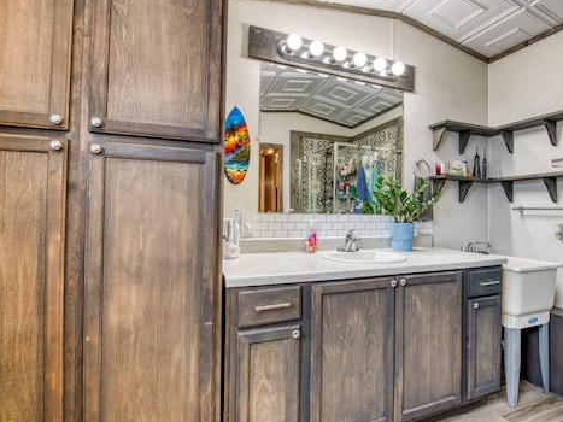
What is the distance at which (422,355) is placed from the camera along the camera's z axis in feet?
5.68

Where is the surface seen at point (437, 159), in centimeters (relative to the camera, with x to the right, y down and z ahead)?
(123, -40, 262)

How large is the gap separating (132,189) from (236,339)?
70 cm

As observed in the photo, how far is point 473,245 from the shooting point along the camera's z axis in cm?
254

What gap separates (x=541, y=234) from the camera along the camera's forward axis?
2.43m

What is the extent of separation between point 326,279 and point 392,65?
1.74m

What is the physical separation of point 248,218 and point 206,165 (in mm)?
812

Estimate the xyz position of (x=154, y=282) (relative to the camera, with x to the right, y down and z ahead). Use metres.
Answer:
(-0.45, 0.26, 1.32)

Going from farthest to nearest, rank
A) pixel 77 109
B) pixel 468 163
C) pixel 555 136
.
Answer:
1. pixel 468 163
2. pixel 555 136
3. pixel 77 109

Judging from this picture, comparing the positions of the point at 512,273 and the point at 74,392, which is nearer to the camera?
the point at 74,392

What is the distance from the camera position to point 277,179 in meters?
2.19

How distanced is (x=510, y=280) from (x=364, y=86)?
5.18 feet

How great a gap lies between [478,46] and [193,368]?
3.05 metres

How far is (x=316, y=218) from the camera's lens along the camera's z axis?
2285 mm

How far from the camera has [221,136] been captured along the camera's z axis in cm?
140

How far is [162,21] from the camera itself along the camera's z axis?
132 cm

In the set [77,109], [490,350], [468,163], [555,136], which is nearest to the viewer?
[77,109]

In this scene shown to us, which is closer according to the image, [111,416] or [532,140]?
[111,416]

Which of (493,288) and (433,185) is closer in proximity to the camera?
(493,288)

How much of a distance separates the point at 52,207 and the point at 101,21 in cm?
66

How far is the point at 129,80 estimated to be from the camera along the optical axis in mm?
1292

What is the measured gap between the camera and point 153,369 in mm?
1332

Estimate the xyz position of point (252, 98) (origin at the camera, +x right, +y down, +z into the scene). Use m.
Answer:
(-0.17, -0.69, 2.14)
